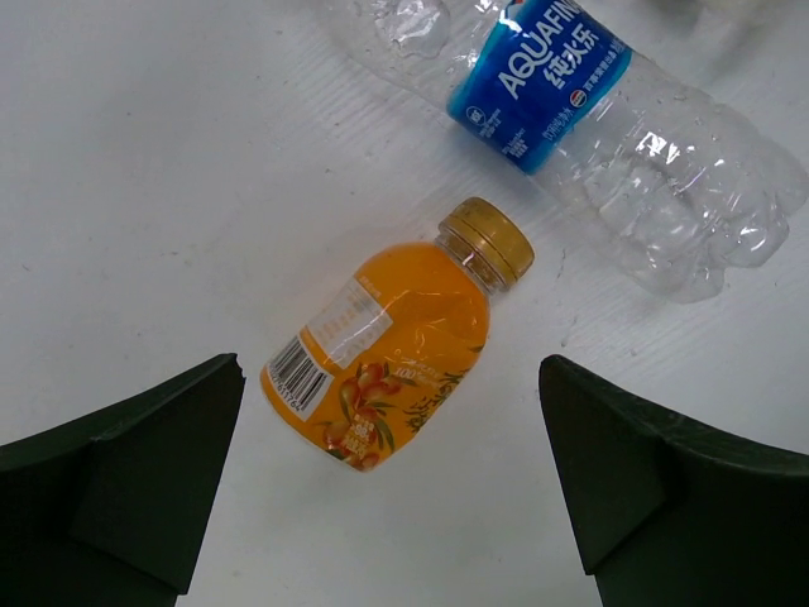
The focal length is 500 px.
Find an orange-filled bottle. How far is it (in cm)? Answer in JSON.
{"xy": [386, 355], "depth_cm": 18.5}
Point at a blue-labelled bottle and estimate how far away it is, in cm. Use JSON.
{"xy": [569, 114], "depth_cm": 16.2}
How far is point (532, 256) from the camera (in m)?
0.201
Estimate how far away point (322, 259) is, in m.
0.237
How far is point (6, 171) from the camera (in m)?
0.241
